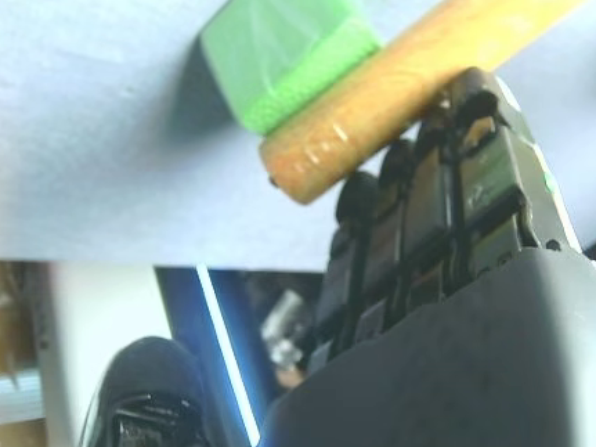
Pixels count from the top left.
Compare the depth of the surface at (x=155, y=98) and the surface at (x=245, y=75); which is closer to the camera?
the surface at (x=245, y=75)

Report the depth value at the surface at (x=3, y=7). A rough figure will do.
18 centimeters

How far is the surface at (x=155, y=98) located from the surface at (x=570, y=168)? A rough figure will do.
43 centimeters

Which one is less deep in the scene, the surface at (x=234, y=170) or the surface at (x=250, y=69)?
the surface at (x=250, y=69)

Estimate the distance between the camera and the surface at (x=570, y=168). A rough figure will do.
46 centimeters

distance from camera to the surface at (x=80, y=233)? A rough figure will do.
27 centimeters

